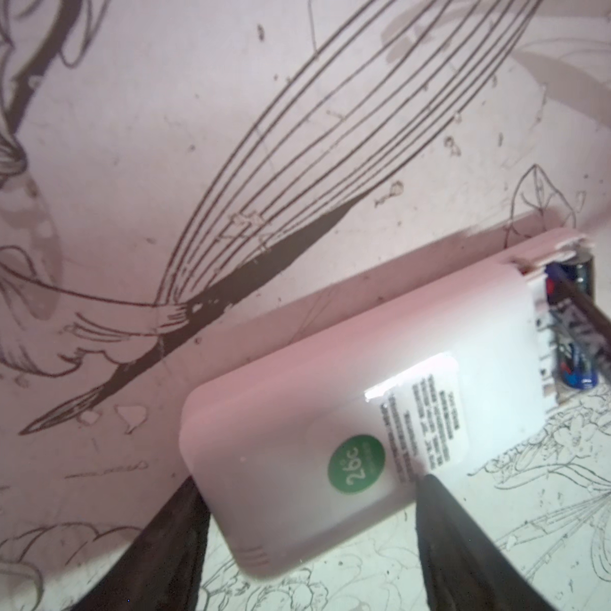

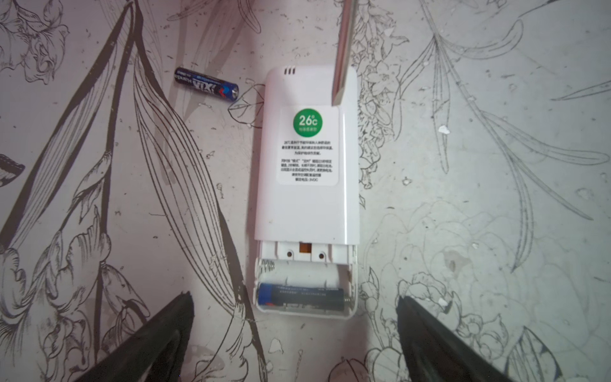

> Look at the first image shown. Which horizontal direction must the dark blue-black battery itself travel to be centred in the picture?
left
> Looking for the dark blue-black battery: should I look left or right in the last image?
left
